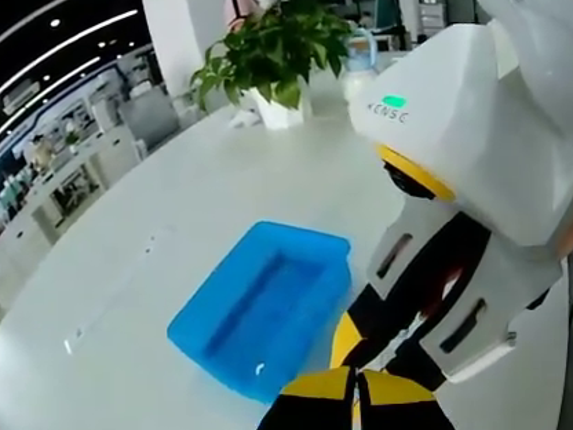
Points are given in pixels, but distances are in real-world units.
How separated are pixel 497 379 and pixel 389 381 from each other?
0.166m

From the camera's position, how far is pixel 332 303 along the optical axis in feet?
0.887

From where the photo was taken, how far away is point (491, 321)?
85 mm

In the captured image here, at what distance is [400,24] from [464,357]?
202.6cm

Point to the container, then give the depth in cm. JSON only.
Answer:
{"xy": [263, 303], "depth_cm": 31.0}

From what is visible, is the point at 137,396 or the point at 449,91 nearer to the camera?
the point at 449,91

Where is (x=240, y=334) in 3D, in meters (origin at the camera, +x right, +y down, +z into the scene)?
(-0.053, 0.122, 0.287)

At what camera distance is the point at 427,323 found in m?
0.110

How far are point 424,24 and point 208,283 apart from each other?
579.6 centimetres

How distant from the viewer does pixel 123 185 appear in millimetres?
847

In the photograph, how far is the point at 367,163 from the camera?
0.475 metres

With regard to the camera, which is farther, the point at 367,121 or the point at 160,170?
the point at 160,170

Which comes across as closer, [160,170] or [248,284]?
[248,284]

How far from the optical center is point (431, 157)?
6.0 centimetres

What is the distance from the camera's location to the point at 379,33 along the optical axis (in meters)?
1.534

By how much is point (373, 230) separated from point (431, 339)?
9.74 inches

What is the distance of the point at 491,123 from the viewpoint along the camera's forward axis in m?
0.051

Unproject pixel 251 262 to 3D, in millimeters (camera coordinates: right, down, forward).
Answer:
(-41, 54, 332)
